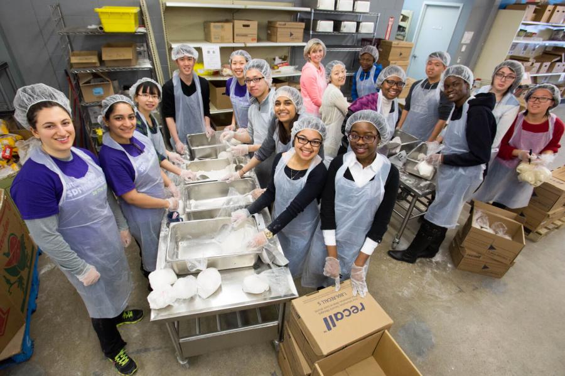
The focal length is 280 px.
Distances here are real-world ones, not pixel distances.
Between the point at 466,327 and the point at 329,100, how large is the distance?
2335 millimetres

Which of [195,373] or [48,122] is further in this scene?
[195,373]

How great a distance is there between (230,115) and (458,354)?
4.20 metres

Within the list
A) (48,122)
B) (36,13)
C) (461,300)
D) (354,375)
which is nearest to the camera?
(48,122)

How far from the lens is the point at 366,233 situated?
171 centimetres

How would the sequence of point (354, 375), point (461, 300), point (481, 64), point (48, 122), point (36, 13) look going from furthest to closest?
point (481, 64) > point (36, 13) > point (461, 300) > point (354, 375) > point (48, 122)

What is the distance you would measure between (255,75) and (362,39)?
13.0 feet

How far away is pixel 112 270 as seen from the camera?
1552 mm

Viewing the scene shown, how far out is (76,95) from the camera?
3.42 m

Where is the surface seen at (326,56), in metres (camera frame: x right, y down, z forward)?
(0.83, -2.52, 5.27)

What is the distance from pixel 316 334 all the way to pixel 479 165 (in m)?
1.81

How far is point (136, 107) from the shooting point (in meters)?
1.85

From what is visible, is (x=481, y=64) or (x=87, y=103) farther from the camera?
(x=481, y=64)

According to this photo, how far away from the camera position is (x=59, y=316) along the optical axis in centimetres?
212

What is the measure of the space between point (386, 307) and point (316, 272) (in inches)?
31.5

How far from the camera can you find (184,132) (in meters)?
3.19

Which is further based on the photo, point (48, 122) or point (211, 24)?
point (211, 24)

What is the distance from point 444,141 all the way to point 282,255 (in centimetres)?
169

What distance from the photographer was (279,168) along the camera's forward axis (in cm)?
173

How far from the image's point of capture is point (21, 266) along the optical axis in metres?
2.02

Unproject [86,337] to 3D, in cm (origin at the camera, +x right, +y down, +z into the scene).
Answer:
(-142, 108, 199)

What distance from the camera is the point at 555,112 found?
22.3 feet

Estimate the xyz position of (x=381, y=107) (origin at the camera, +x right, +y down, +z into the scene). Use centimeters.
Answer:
(90, -73, 251)
